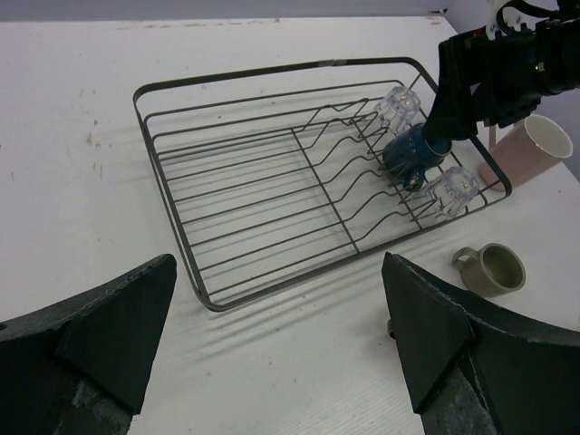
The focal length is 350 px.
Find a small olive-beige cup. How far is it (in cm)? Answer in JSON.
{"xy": [492, 271], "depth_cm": 49.3}
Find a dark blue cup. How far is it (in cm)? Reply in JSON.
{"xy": [408, 156], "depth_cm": 47.9}
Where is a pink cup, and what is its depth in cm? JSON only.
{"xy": [536, 145], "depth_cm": 50.4}
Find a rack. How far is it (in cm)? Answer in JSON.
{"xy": [278, 194], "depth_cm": 48.1}
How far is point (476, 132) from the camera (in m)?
0.371
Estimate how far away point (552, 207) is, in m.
0.619
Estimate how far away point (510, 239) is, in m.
0.555
